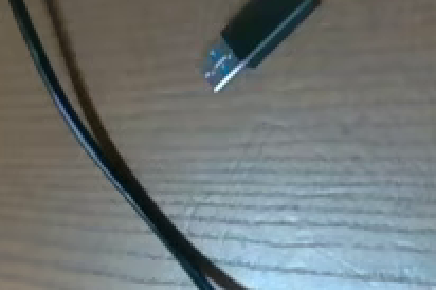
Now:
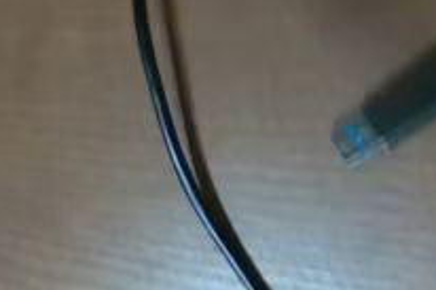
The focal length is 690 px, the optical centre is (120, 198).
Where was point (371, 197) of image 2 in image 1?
[245, 119]
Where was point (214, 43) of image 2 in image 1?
out of view
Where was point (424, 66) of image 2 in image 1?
out of view
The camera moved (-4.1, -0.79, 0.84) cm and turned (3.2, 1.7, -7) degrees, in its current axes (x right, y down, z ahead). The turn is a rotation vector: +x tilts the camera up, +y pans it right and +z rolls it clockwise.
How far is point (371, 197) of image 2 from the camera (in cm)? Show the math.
Match in image 1: (245, 119)
Lens distortion: small
Without the rotation = (245, 119) rotated by (-3.2, -1.7, 7) degrees = (230, 172)
Shift in x = 230 − 371 = -141 px
Pixels from centre = 230 − 120 = 110 px
Depth = (focal length × move right − pixels from centre × move ahead) / shift = (690 × (-4.1) − 110 × 0.84) / (-141) = (-2829 − 92.4) / (-141) = -2921.4 / (-141) = 20.7 cm
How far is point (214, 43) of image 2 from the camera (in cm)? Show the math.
Match in image 1: out of view, so can't triangulate
Depth ≈ 22.0 cm
